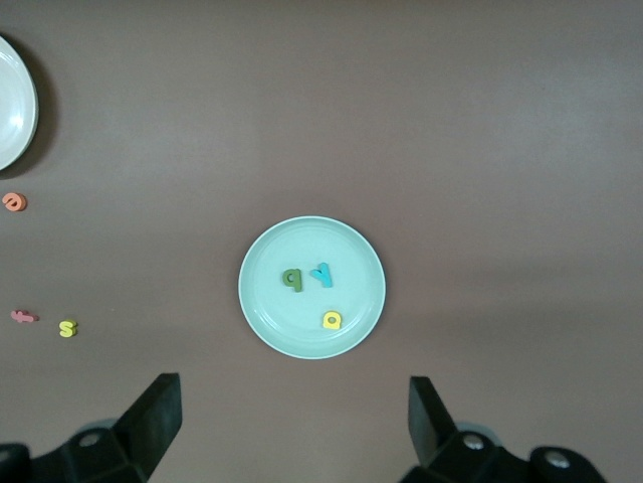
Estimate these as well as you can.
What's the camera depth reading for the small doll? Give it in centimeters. I can't answer that: there isn't a small doll in the photo.
